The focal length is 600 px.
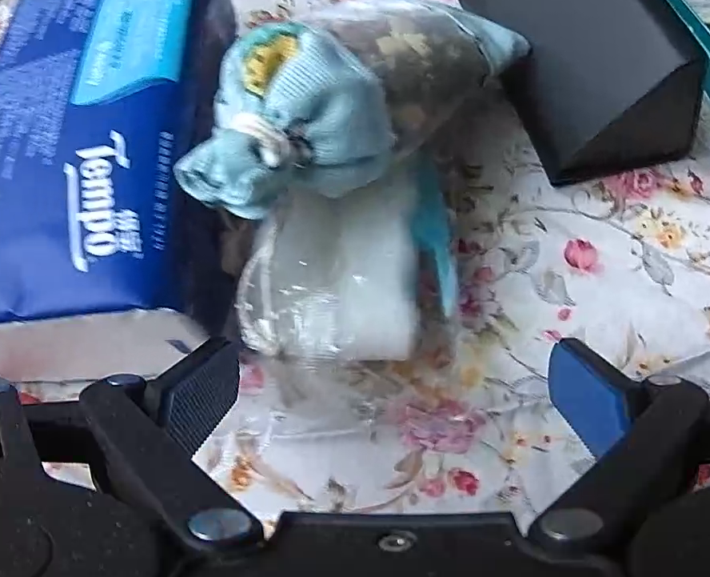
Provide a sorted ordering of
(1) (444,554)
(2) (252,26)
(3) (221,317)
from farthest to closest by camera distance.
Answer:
(2) (252,26), (3) (221,317), (1) (444,554)

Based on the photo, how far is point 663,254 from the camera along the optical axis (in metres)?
0.186

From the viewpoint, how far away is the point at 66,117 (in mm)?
161

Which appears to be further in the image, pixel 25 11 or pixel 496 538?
pixel 25 11

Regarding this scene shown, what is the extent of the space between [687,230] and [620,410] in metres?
0.127

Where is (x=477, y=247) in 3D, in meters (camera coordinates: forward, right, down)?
(0.193, 0.040, -0.013)

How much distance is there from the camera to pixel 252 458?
17.3 cm

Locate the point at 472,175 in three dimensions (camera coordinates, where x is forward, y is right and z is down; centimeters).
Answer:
(20.3, 4.1, -3.9)

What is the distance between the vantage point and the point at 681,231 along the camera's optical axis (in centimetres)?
18.9

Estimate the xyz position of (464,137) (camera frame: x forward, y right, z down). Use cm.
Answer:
(21.0, 4.0, -5.5)

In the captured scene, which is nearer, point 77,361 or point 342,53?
point 342,53

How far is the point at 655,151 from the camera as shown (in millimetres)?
191

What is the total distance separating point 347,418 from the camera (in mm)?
175

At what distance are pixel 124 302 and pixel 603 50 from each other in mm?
162

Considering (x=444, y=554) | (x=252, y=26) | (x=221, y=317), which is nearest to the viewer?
(x=444, y=554)

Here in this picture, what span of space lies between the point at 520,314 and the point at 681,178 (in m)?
0.087

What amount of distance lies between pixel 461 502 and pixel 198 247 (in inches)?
4.00

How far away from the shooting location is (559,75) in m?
0.186

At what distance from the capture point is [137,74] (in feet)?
0.540

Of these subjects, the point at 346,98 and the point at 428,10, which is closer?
the point at 346,98

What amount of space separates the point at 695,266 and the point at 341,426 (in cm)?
13.0

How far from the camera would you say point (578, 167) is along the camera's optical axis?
0.189 metres

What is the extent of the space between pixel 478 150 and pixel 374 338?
9.1 centimetres
